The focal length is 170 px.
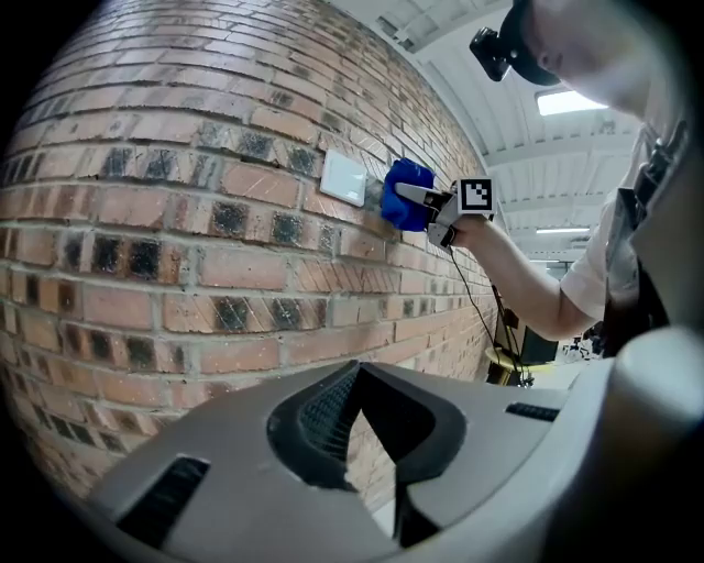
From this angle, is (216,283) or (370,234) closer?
(216,283)

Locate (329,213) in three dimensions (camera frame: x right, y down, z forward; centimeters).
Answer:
(-4.1, -11.4, 26.7)

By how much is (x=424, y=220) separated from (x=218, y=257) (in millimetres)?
362

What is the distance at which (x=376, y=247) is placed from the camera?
337mm

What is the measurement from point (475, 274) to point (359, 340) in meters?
0.858

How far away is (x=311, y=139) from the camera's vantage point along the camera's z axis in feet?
0.773

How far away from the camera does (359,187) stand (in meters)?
0.295

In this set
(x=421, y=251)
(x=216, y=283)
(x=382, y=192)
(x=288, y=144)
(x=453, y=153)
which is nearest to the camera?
(x=216, y=283)

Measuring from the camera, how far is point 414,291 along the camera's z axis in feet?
1.403

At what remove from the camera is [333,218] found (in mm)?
273

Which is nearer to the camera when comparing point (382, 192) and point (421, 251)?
point (382, 192)

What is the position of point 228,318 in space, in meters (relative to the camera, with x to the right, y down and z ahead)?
(-0.164, 0.048, 0.184)

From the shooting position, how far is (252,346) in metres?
0.203

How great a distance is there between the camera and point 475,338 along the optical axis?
0.945 m

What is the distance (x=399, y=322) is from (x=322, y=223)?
0.290 meters

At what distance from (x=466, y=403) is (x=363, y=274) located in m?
0.275

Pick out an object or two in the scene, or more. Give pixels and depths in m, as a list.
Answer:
- cloth (407,207): 0.308 m

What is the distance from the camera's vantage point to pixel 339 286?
287 millimetres
